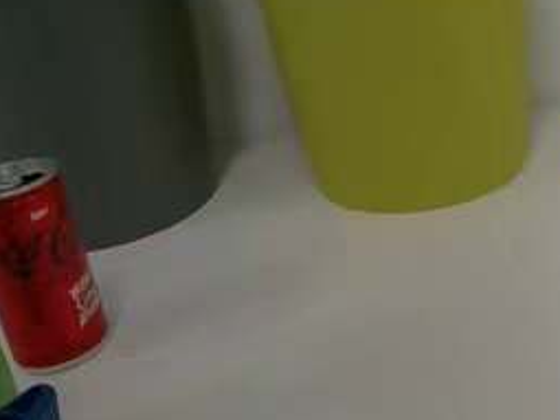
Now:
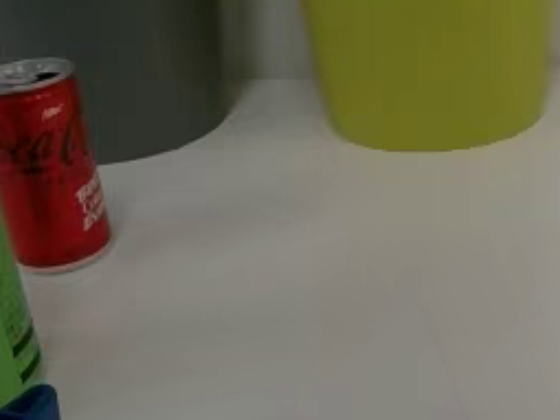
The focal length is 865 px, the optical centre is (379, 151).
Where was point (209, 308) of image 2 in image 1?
[210, 398]
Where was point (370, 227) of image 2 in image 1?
[364, 298]
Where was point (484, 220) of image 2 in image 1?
[477, 282]
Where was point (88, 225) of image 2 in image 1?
[84, 321]
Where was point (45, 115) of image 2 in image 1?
[32, 218]
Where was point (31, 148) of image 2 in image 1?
[21, 251]
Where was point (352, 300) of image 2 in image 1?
[351, 378]
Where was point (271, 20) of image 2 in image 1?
[254, 88]
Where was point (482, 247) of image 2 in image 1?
[477, 310]
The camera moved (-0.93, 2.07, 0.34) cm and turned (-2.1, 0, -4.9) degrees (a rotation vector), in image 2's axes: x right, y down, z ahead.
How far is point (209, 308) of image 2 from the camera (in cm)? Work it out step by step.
Same point in image 1: (210, 398)
Lens distortion: small
Corrected for the turn = (210, 398) rotated by (2.1, 0, 4.9) degrees = (193, 349)
Shift in y = 349 − 308 = 41 px
Pixels from centre = 349 − 151 = 198 px
Depth = (focal length × move down − pixels from centre × move ahead) ÷ shift = (865 × 2.07 − 198 × 0.34) ÷ 41 = (1790.55 − 67.32) ÷ 41 = 1723.23 ÷ 41 = 42.0 cm
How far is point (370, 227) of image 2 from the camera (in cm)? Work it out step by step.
Same point in image 1: (364, 298)
Lens distortion: small
Corrected for the turn = (364, 298) rotated by (2.1, 0, 4.9) degrees = (353, 264)
Shift in y = 264 − 227 = 37 px
Pixels from centre = 264 − 151 = 113 px
Depth = (focal length × move down − pixels from centre × move ahead) ÷ shift = (865 × 2.07 − 113 × 0.34) ÷ 37 = (1790.55 − 38.42) ÷ 37 = 1752.13 ÷ 37 = 47.4 cm
